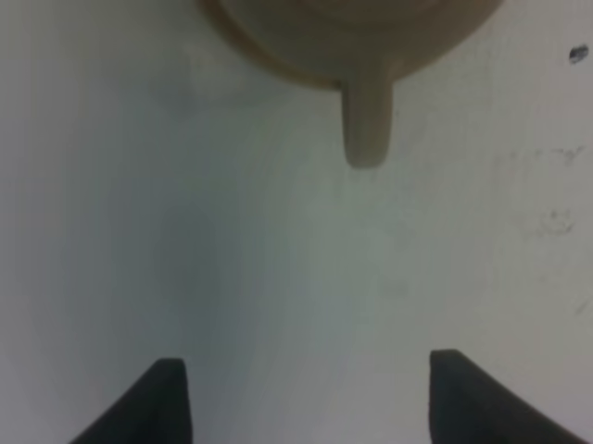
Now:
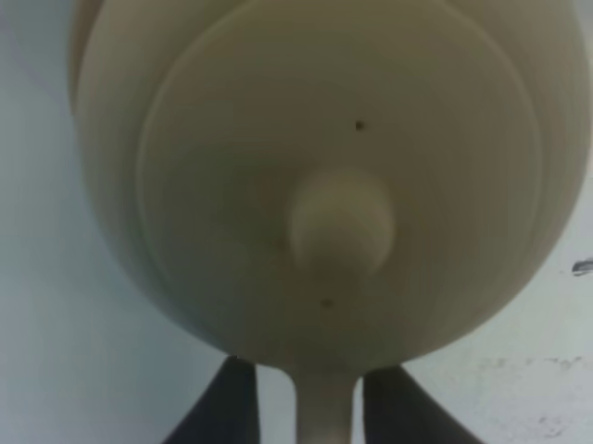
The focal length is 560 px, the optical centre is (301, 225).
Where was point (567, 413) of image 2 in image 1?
[575, 206]
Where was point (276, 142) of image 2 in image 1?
out of view
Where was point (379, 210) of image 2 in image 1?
out of view
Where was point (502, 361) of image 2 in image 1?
[514, 154]
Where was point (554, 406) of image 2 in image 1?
[563, 199]
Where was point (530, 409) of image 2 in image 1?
[541, 202]
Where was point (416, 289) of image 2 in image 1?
out of view
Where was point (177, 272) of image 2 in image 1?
out of view
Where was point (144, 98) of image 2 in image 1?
out of view
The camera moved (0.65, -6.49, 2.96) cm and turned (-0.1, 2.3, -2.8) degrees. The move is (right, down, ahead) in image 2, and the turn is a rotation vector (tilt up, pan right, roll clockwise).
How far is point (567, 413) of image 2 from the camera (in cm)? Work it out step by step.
In image 1: (575, 206)
Lens distortion: small
With the camera's turn undone = (575, 206) rotated by (0.1, -2.3, 2.8) degrees = (548, 218)
Disparity in y = 218 - 413 = -195 px
Pixels from centre = 218 - 225 = -7 px
Depth = (focal length × move down - pixels from centre × move ahead) / disparity = (560 × (-6.49) - (-7) × 2.96) / (-195) = (-3634.4 - (-20.72)) / (-195) = -3613.68 / (-195) = 18.5 cm
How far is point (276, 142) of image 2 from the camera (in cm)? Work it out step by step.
In image 1: out of view, so can't triangulate
Depth by eye ≈ 7.9 cm
